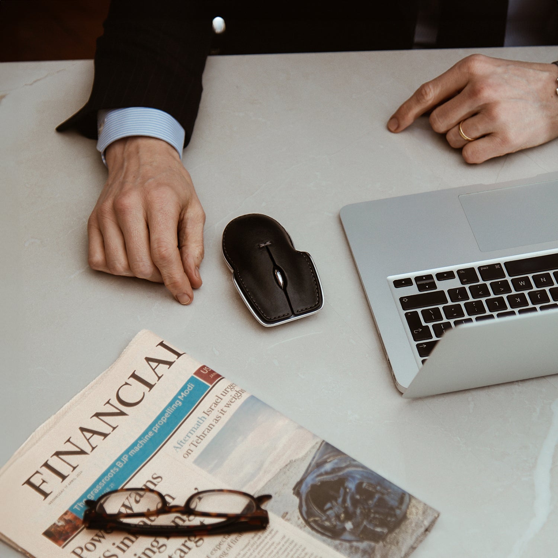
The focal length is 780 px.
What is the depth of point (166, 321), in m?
0.698
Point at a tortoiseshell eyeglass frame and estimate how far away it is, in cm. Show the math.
Position in the image: (185, 509)
Endpoints: (83, 518), (267, 516)
Apparent size = √((267 - 83)² + (518 - 516)²) = 184 px
Real size ≈ 13.9 cm
Depth = focal length × real size / apparent size = 780 × 13.9 / 184 = 58.9 cm
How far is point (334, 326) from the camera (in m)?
0.694
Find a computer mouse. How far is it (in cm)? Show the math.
Position in the image: (270, 270)
Endpoints: (234, 218), (302, 317)
Apparent size = √((302 - 234)² + (317 - 218)²) = 120 px
Real size ≈ 10.6 cm
Depth = focal length × real size / apparent size = 780 × 10.6 / 120 = 68.9 cm
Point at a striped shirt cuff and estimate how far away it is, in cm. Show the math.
Position in the image: (137, 127)
Endpoints: (97, 124), (183, 129)
Apparent size = √((183 - 97)² + (129 - 124)²) = 86 px
Real size ≈ 8.7 cm
Depth = focal length × real size / apparent size = 780 × 8.7 / 86 = 78.9 cm
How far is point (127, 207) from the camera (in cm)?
72.2
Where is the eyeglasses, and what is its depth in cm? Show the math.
Position in the image: (195, 506)
Endpoints: (85, 512), (265, 512)
Apparent size = 265 - 85 = 180 px
Real size ≈ 13.8 cm
Depth = focal length × real size / apparent size = 780 × 13.8 / 180 = 59.8 cm
